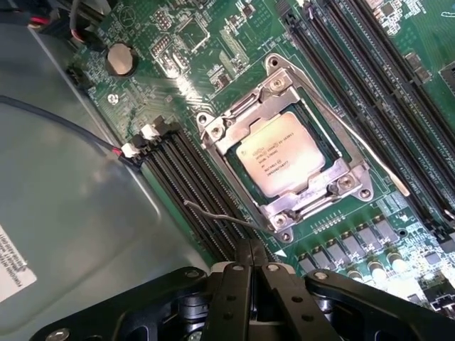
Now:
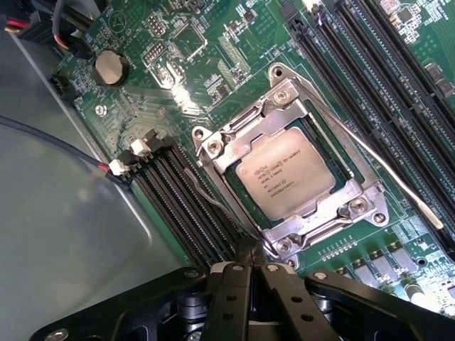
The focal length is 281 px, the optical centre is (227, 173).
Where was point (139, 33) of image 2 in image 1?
[147, 27]
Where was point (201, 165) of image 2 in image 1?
[205, 147]
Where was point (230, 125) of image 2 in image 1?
[231, 110]
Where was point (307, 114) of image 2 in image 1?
[300, 99]
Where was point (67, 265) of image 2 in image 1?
[89, 233]
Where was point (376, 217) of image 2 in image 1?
[362, 193]
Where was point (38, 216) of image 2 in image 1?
[62, 191]
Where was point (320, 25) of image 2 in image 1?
[311, 19]
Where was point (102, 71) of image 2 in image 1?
[114, 62]
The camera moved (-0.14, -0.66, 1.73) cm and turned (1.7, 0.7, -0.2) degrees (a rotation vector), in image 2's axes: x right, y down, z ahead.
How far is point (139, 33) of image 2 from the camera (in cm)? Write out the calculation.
In image 1: (147, 27)
Lens distortion: small
Corrected for the turn = (147, 27) rotated by (-1.7, -0.7, 0.2) degrees = (145, 37)
Shift in x = 145 − 139 = 6 px, too small to triangulate
Depth by eye ≈ 16.6 cm
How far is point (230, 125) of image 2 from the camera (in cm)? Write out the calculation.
In image 1: (231, 110)
Lens distortion: small
Corrected for the turn = (231, 110) rotated by (-1.7, -0.7, 0.2) degrees = (228, 119)
Shift in y = 119 − 125 = -6 px, too small to triangulate
Depth by eye ≈ 15.5 cm
